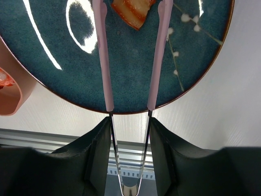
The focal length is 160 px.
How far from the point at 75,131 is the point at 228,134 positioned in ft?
0.90

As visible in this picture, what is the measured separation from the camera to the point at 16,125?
317 millimetres

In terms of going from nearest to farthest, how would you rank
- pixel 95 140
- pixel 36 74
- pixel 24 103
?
pixel 95 140, pixel 36 74, pixel 24 103

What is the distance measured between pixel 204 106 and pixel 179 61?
9.7 cm

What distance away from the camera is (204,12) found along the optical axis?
0.13 meters

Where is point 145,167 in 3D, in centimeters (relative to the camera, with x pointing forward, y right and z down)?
(36.9, 3.2, 15.8)

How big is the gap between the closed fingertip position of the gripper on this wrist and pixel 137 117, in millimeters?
112

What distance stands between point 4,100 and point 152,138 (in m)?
0.24

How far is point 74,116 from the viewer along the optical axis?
0.28 metres

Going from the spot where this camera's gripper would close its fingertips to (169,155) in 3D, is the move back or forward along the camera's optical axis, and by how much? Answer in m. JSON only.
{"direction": "back", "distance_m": 0.076}

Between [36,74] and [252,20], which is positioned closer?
[252,20]

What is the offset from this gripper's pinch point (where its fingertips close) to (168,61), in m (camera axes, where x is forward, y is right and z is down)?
(0.023, 0.041, -0.061)

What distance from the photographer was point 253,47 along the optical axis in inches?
6.55

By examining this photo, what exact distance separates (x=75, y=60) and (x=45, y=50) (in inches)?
1.35

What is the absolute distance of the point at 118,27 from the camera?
0.16m

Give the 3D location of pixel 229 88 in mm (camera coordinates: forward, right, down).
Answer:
(203, 125, -15)

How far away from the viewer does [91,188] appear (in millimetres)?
76

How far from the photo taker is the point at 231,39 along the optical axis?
0.535ft

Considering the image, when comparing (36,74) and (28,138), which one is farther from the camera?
(28,138)

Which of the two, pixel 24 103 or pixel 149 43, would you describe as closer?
pixel 149 43

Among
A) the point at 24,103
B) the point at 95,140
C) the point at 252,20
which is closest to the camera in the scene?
the point at 95,140

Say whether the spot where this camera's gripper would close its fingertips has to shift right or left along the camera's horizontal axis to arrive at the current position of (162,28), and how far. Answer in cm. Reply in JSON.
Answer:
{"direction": "right", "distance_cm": 2.3}

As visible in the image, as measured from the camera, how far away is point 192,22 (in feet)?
0.46

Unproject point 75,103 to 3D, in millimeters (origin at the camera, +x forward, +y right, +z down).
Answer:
(211, -74, 4)

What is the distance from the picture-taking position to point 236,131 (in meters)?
0.26

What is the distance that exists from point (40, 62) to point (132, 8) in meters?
0.12

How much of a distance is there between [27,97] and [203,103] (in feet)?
0.81
